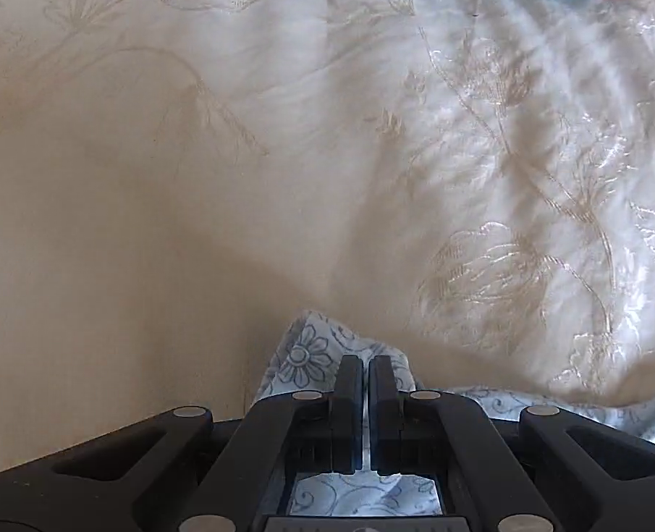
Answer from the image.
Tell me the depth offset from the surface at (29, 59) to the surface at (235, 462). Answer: -118 millimetres.
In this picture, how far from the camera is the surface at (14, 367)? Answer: 166 millimetres.
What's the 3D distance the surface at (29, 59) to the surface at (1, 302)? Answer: 105 millimetres.
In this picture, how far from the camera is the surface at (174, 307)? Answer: 187 millimetres.
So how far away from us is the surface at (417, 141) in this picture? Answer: 225 millimetres.
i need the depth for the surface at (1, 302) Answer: 170 millimetres.
